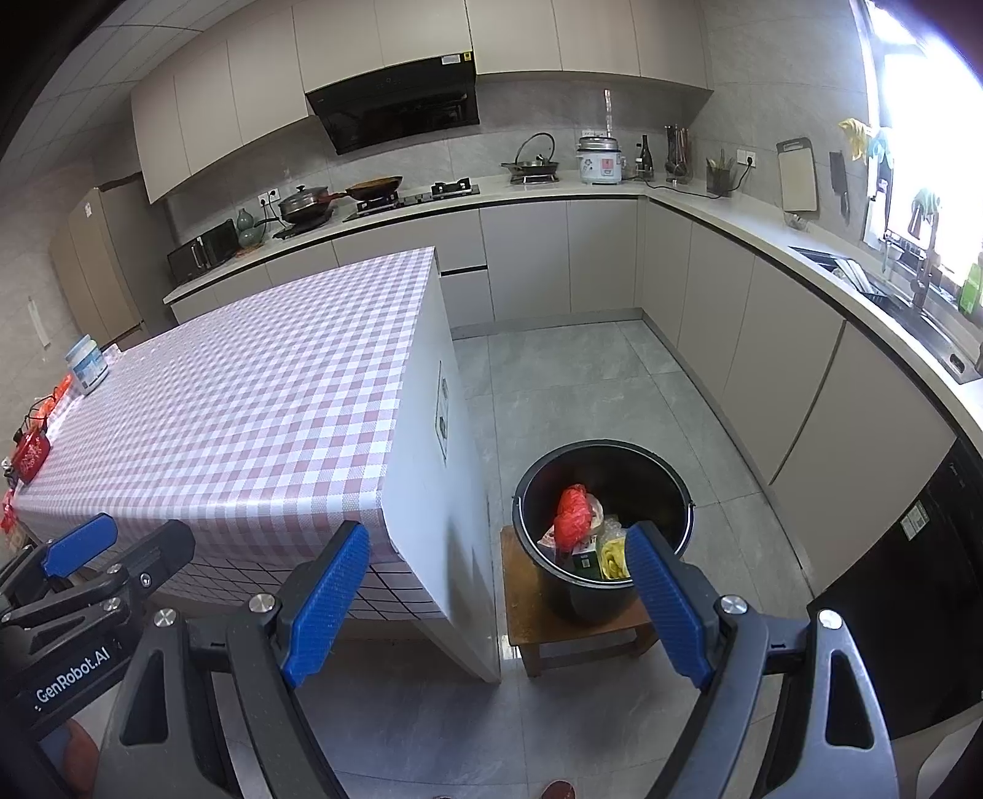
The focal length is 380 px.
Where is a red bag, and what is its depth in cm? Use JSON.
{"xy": [571, 525], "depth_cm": 52.1}
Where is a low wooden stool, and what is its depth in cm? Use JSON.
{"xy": [534, 625], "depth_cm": 59.1}
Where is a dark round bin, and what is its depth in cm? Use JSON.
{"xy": [636, 487], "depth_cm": 56.2}
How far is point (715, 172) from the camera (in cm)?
145.2
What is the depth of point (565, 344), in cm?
199.9
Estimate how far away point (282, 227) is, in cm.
201.6
